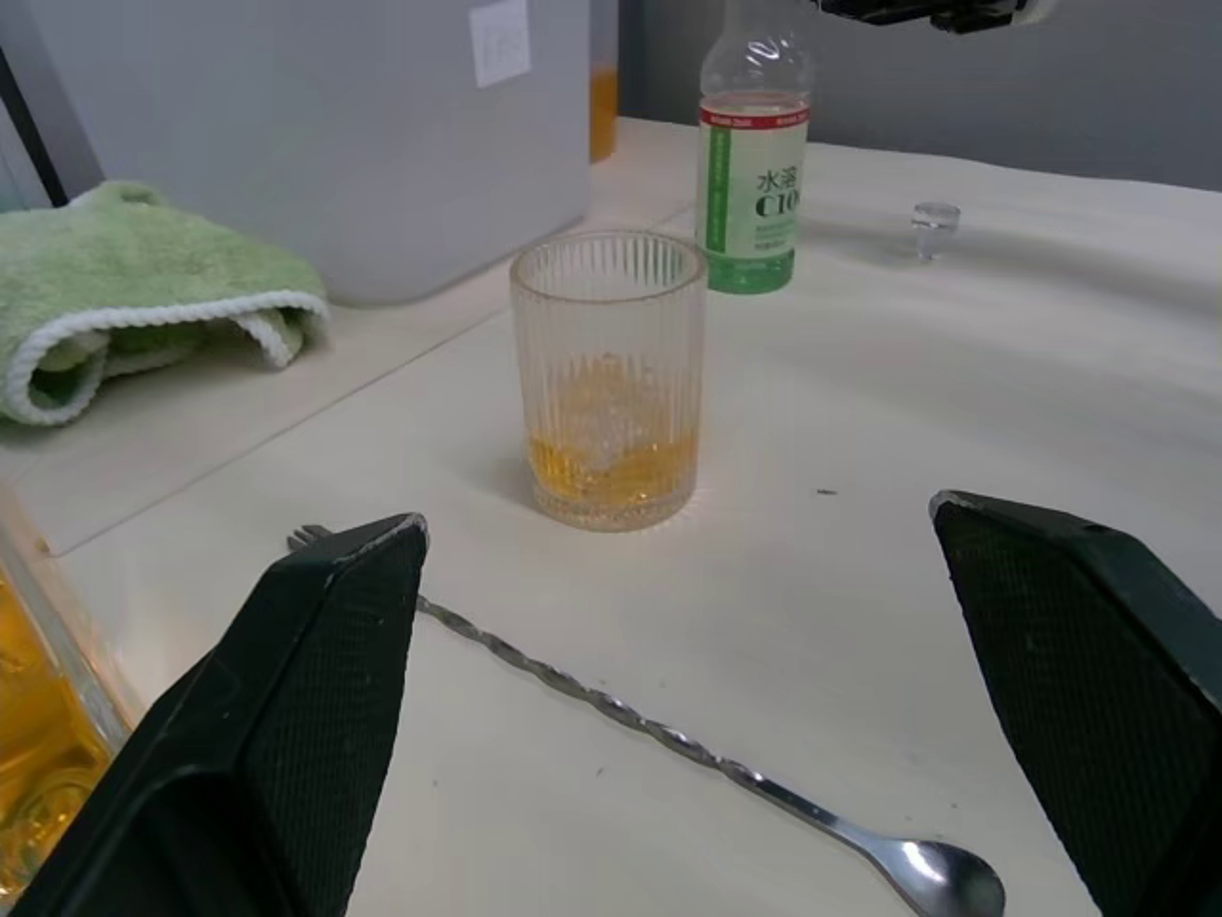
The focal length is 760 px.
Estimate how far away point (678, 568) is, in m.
0.271
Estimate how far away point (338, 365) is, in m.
0.405
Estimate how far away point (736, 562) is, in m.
0.272
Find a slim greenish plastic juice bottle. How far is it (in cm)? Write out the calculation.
Position in the image: (757, 75)
Opposite edges: (701, 144), (804, 148)
Size in pixels = √((804 − 701)² + (148 − 144)²) = 103 px
Actual size ≈ 5.8 cm
Depth = focal length × actual size ÷ size in pixels = 760 × 5.8 ÷ 103 = 42.8 cm
